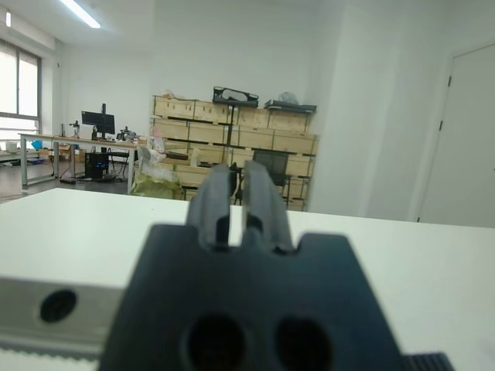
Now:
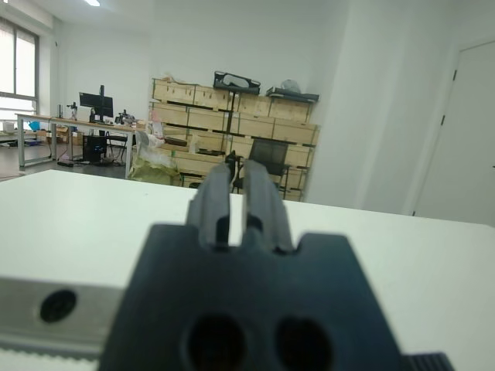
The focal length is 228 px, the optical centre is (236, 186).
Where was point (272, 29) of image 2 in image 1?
[268, 45]
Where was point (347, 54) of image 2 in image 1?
[342, 65]
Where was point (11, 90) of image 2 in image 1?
[14, 111]
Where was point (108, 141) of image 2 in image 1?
[110, 158]
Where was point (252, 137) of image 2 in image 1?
[252, 149]
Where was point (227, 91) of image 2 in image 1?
[226, 105]
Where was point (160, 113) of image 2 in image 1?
[161, 128]
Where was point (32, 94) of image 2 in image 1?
[35, 114]
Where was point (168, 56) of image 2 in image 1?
[167, 74]
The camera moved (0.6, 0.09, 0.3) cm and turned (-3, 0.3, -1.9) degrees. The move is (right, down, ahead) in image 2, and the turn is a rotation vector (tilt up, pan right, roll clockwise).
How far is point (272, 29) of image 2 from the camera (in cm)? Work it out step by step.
Match in image 1: (268, 45)
Lens distortion: small
Without the rotation = (268, 45) rotated by (3, -0.3, 1.9) degrees = (273, 29)
Parallax in x = 273 - 272 = 1 px, too small to triangulate
Estimated depth ≈ 266.1 cm
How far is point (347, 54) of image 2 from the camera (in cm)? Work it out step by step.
Match in image 1: (342, 65)
Lens distortion: small
Without the rotation = (342, 65) rotated by (3, -0.3, 1.9) degrees = (348, 53)
Parallax in x = 348 - 347 = 1 px, too small to triangulate
Estimated depth ≈ 215.2 cm
